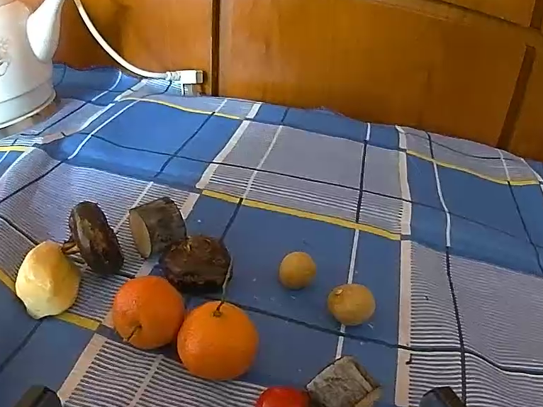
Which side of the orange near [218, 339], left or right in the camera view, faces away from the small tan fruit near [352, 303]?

left

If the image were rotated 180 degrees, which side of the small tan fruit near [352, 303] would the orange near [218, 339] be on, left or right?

right

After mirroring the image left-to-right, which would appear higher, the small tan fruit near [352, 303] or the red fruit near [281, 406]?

the small tan fruit

